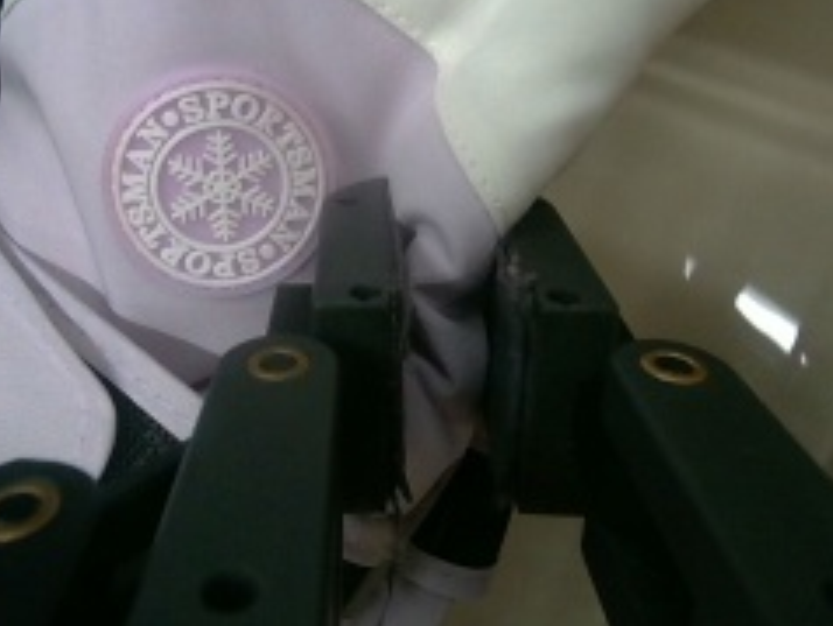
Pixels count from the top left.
A grasp on the round snowflake badge requires a jaw opening of about 3 centimetres.
